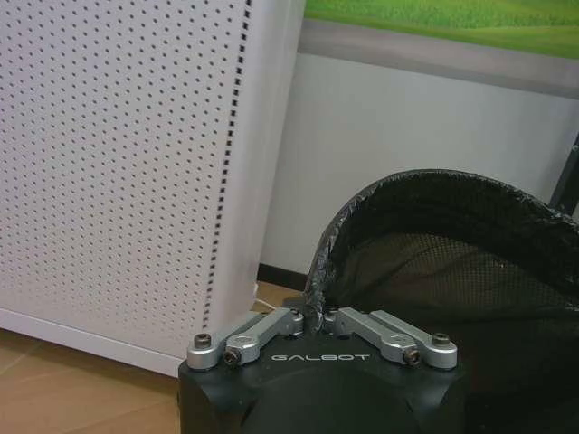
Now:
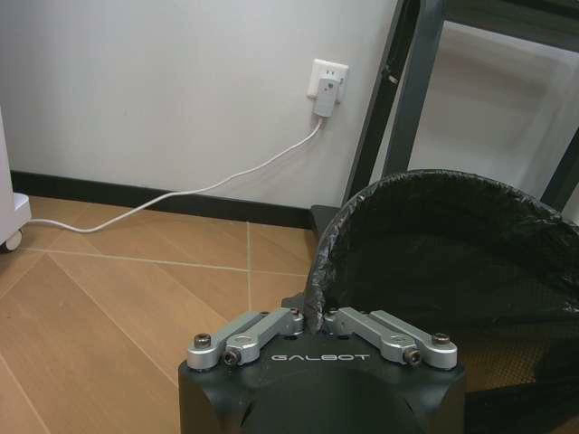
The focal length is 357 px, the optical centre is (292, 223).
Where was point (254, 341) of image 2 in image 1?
moved
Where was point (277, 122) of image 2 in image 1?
hidden
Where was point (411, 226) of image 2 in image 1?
moved
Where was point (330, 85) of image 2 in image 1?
hidden
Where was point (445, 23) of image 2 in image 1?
out of view
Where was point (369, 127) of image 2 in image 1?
hidden
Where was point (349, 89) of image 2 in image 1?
hidden
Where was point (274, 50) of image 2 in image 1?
hidden
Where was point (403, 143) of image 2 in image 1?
out of view
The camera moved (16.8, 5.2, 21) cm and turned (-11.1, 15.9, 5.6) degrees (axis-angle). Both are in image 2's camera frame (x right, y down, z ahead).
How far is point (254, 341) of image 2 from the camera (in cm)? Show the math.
In image 1: it moved, so can't triangulate
Depth by eye ≈ 13.0 cm
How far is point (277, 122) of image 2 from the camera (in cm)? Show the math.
In image 1: hidden, so can't triangulate
Depth by eye ≈ 87.0 cm
